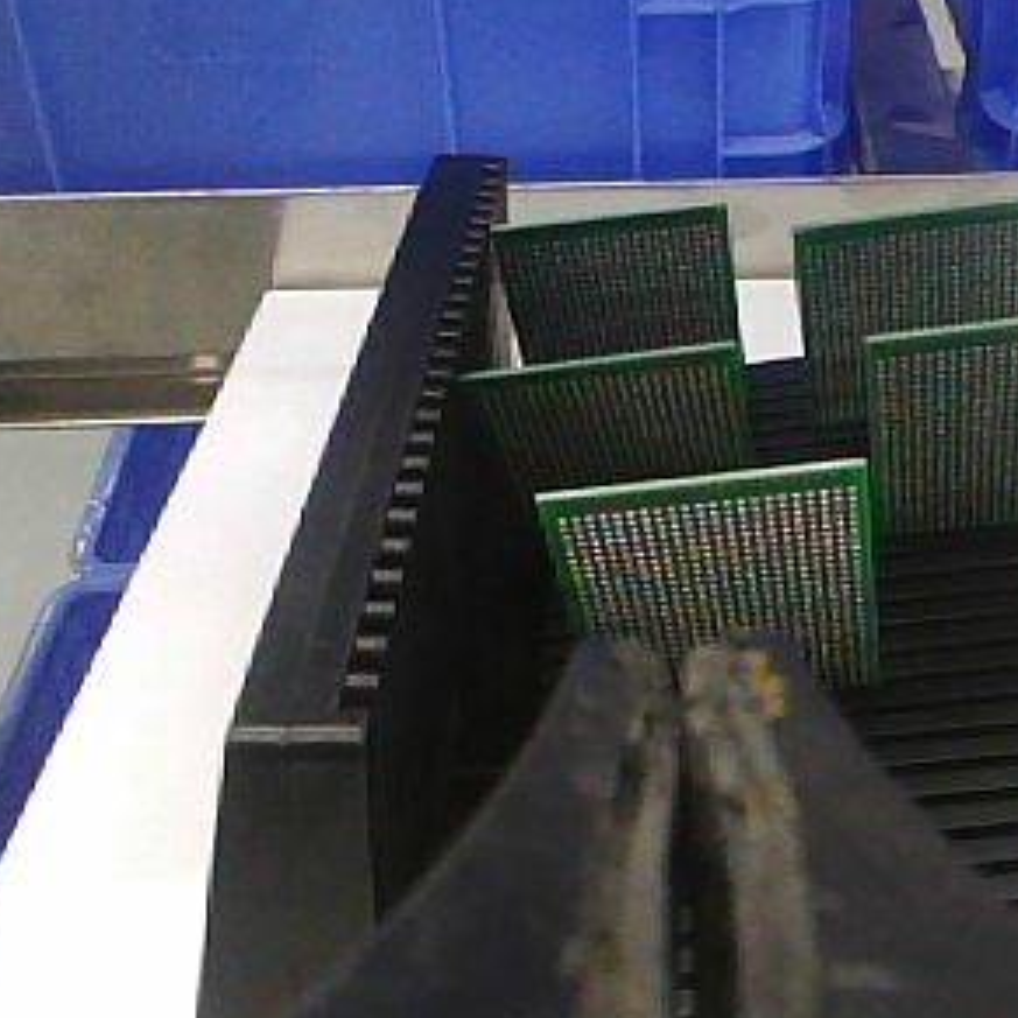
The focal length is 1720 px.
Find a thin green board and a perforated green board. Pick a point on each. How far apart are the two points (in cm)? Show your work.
Thin green board: pixel (956, 264), depth: about 40.6 cm
Perforated green board: pixel (690, 561), depth: about 32.2 cm
Gap in the image plane: about 8.8 cm
Depth gap = 40.6 - 32.2 = 8.4 cm
Distance = sqrt(gap in the image plane^2 + depth gap^2) = sqrt(8.8^2 + 8.4^2) = 12.2 cm
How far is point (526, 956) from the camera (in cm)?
7.4
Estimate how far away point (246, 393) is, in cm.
54.0
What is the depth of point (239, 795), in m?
0.234
